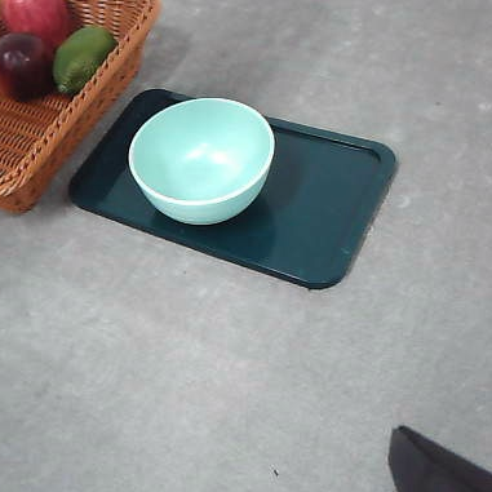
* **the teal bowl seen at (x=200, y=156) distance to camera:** 52.7 cm.
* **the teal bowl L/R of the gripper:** Right.
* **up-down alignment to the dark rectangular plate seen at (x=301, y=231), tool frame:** Down by 4.6 cm.
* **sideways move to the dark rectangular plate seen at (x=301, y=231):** Right by 10.5 cm.
